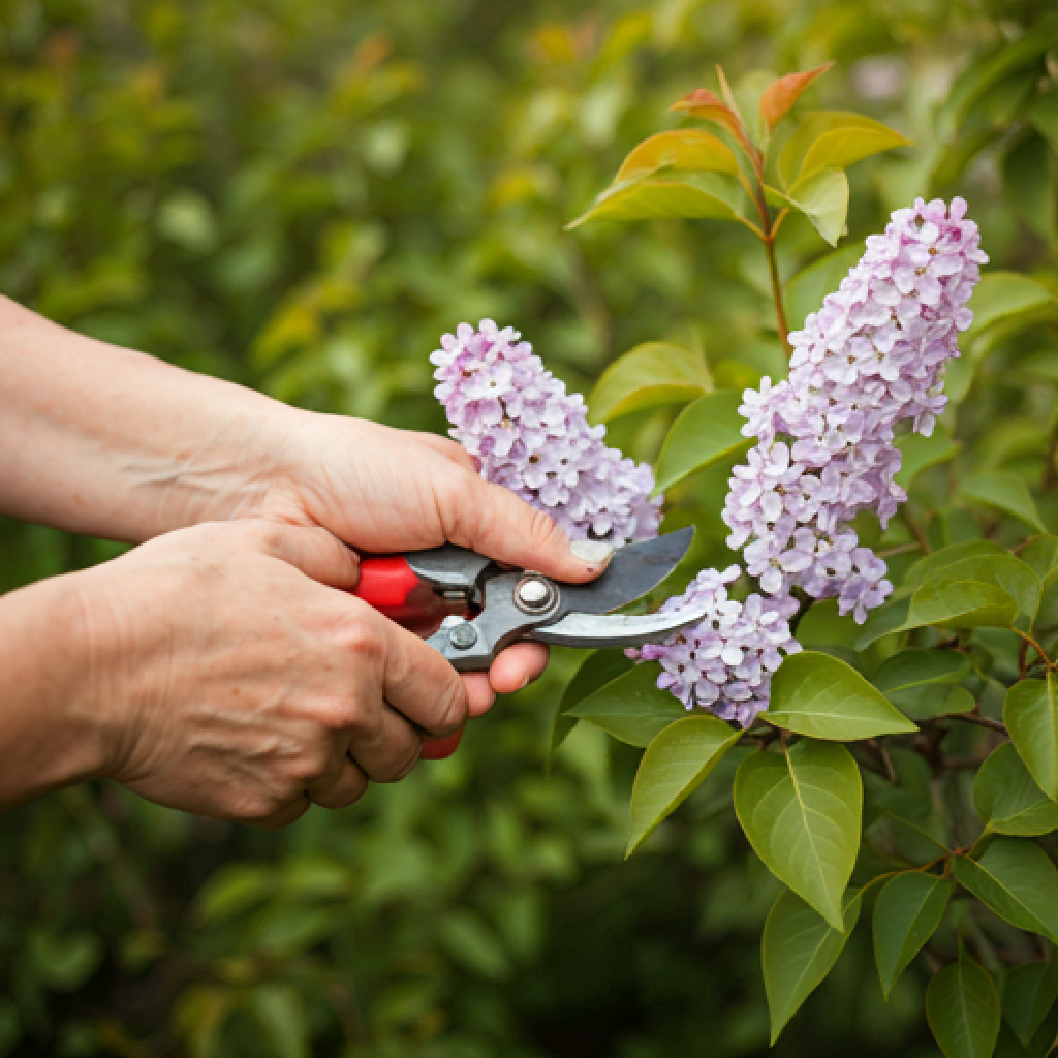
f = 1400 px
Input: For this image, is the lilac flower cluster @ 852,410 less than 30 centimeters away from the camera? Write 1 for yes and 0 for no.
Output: 0
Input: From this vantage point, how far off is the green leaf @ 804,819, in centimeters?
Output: 39.2
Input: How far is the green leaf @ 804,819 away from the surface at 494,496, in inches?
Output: 5.7
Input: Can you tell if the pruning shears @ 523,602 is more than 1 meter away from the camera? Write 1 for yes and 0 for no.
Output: 0
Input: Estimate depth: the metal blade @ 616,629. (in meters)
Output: 0.444
